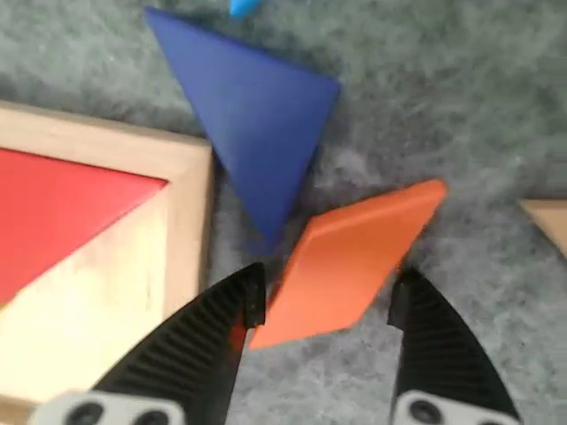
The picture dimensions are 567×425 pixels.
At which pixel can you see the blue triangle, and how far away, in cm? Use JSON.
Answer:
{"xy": [252, 97], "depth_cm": 9.5}

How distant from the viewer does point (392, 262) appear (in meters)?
0.109

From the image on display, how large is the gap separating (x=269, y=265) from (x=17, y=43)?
0.090m

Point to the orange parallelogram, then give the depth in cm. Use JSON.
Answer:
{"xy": [349, 257], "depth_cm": 10.8}

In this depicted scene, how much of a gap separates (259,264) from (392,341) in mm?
49

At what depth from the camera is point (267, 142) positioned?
98 mm

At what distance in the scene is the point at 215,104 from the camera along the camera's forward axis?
0.313 feet

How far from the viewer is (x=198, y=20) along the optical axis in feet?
0.322

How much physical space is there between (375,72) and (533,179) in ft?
0.164

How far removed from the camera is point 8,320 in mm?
132

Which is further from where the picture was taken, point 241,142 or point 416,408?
point 241,142

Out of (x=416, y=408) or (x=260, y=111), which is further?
(x=260, y=111)

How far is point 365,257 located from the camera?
108mm

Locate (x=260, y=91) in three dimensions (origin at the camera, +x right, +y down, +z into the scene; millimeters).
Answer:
(-7, -29, 94)

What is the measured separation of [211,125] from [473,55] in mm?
65

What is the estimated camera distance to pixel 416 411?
0.073m

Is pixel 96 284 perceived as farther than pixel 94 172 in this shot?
Yes

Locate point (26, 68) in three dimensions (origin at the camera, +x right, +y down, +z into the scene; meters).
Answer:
(-0.070, -0.038, 0.105)

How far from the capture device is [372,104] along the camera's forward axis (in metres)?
0.101
